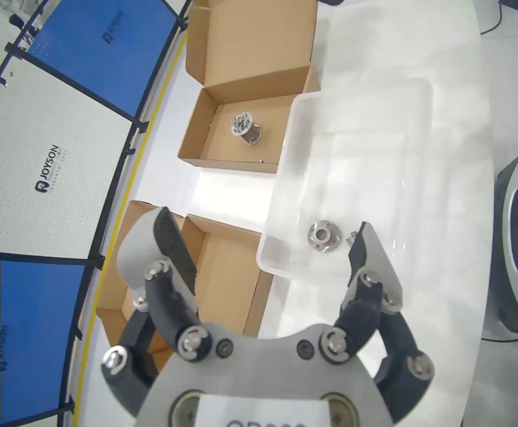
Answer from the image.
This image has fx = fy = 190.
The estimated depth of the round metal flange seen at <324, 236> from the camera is 329 millimetres.
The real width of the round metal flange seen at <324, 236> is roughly 56 millimetres.
